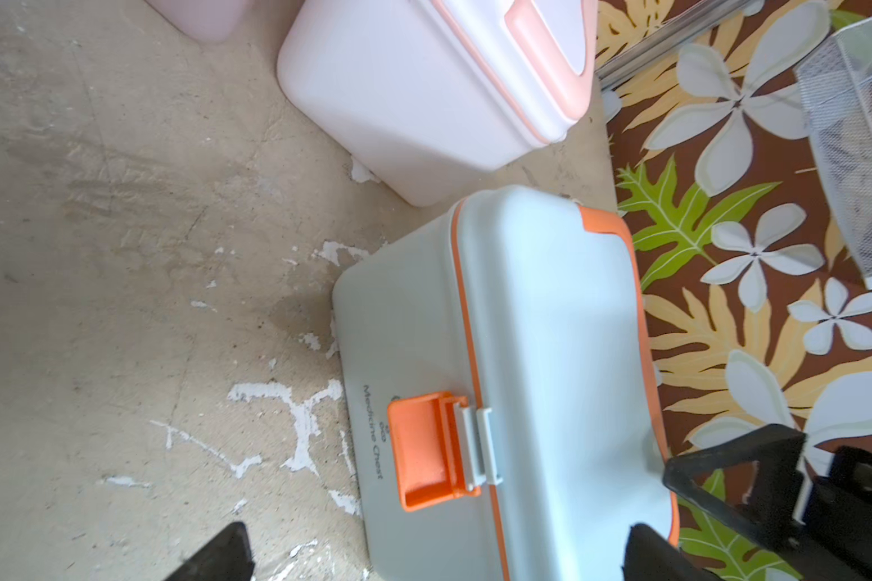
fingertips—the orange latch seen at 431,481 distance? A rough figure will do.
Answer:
3 in in a straight line.
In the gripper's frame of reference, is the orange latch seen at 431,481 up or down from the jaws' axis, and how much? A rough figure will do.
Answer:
Move the gripper 2 in down.
